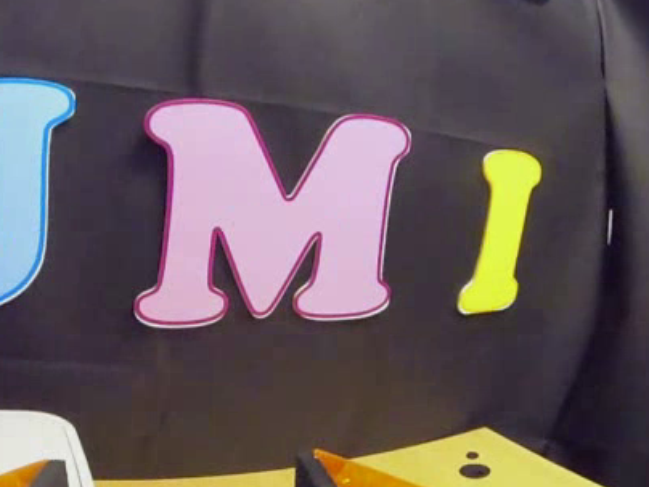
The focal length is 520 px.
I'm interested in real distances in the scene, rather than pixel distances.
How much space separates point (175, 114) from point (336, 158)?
0.215 m

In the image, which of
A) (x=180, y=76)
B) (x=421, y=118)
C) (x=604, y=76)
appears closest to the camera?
(x=180, y=76)

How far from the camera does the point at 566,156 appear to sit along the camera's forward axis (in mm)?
886

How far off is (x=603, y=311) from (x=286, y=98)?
833 mm

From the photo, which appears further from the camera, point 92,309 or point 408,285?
point 408,285

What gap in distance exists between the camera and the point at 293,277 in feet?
2.211

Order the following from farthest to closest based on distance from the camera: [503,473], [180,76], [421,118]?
[503,473], [421,118], [180,76]

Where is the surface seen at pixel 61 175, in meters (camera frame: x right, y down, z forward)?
(-0.295, -0.086, 0.523)

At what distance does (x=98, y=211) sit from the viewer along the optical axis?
0.552 m

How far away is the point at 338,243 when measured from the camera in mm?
682

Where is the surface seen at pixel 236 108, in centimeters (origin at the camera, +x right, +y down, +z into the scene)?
(-10.1, -18.4, 59.0)

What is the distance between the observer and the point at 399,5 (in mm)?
684

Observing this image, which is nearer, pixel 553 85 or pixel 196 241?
pixel 196 241

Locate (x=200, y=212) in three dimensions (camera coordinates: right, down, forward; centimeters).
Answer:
(-14.7, -4.1, 59.5)

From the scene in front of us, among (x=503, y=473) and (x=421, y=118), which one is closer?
(x=421, y=118)

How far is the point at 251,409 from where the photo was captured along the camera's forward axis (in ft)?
2.353

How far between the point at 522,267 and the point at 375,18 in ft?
1.736

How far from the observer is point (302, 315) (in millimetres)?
694

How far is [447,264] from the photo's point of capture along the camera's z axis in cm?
78.8

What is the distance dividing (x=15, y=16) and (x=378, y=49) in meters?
0.485

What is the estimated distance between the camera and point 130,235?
0.575m

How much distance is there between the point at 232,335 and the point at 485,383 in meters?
0.526

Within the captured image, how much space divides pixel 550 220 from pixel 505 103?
254 millimetres
